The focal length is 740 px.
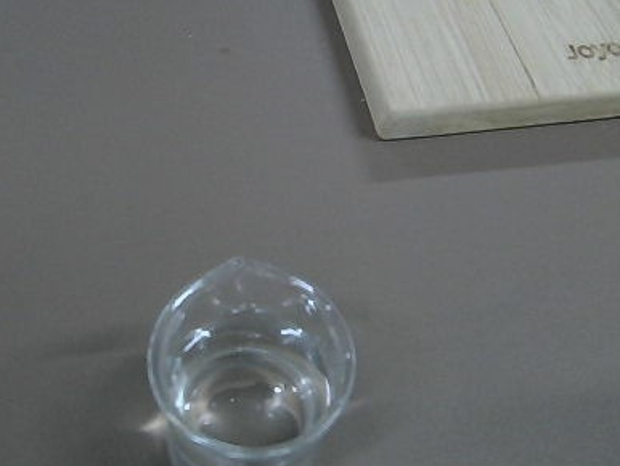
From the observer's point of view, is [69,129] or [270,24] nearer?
[69,129]

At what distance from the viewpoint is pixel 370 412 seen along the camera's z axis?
9.48 inches

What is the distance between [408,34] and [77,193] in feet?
0.498

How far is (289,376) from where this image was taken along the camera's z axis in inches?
9.60

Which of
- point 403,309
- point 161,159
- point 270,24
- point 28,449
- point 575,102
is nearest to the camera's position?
point 28,449

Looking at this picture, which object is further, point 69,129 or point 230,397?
point 69,129

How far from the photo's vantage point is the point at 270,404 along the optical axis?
238 mm

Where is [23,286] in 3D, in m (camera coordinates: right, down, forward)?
(-0.098, 0.018, 0.249)

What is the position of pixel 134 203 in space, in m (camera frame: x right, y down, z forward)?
(-0.065, -0.011, 0.273)

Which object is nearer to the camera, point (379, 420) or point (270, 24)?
point (379, 420)

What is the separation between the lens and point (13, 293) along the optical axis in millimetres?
248

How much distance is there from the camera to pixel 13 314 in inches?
9.61

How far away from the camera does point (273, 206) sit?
0.279 metres

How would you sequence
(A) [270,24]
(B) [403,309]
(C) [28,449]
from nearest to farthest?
1. (C) [28,449]
2. (B) [403,309]
3. (A) [270,24]

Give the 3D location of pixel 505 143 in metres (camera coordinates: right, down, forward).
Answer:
(0.080, -0.037, 0.309)

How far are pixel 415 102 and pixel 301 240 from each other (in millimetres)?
73

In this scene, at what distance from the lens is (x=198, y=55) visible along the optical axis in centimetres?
31.7

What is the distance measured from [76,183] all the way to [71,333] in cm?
6.1

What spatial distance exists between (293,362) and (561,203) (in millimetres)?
127

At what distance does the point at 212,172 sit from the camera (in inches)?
11.20

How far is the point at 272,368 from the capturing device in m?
0.244

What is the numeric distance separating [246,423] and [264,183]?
94mm

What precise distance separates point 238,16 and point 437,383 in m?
0.185
